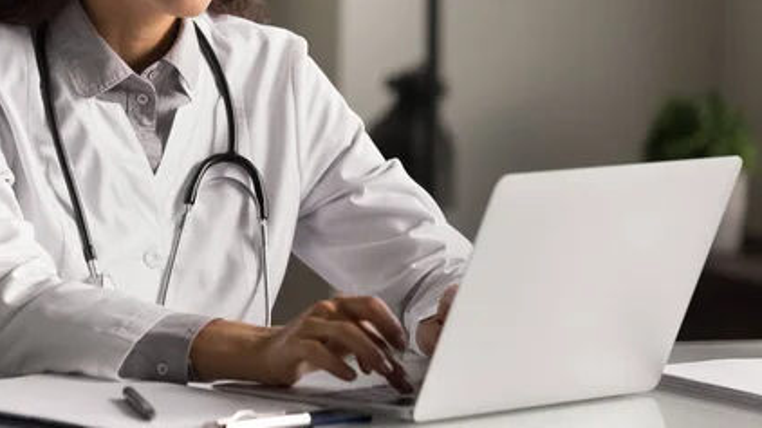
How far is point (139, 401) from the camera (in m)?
2.25
